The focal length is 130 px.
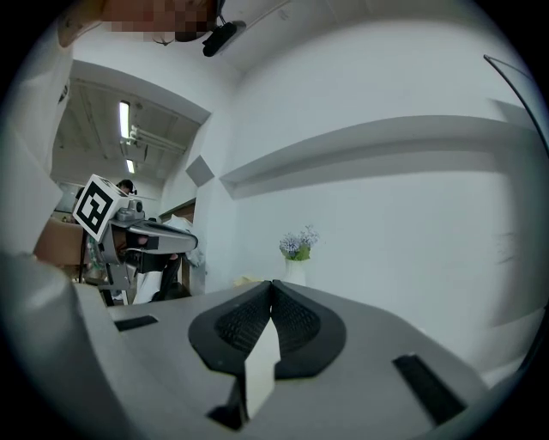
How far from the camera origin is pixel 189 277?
121.4cm

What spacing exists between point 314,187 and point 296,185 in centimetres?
11.1

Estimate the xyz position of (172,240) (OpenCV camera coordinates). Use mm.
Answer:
(-143, 32, 152)

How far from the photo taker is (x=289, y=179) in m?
0.744

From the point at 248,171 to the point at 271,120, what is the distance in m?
0.360

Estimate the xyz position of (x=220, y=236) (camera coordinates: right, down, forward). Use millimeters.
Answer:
(-422, 149, 952)

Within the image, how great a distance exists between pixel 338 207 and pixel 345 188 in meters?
0.095

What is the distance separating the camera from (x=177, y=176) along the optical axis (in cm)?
237.9

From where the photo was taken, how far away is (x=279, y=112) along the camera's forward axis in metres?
0.654

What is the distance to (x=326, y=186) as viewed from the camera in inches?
23.96

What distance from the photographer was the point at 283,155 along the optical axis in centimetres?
66.2

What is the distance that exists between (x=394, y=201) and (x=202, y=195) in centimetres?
131.3

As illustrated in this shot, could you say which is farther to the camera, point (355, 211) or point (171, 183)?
point (171, 183)

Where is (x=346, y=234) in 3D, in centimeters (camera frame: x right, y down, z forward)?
(31.4, 7.3, 52.5)

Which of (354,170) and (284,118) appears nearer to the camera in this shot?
(354,170)

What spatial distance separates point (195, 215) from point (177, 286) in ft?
2.658

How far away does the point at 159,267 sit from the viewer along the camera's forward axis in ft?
0.548

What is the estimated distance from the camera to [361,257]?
0.473m

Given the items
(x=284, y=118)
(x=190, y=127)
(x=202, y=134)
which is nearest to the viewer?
(x=284, y=118)

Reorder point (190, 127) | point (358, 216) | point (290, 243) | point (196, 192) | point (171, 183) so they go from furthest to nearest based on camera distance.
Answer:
1. point (171, 183)
2. point (190, 127)
3. point (196, 192)
4. point (358, 216)
5. point (290, 243)

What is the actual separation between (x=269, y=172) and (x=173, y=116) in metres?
2.721

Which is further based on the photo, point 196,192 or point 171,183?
point 171,183

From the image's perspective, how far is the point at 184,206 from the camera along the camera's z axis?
1.858 m
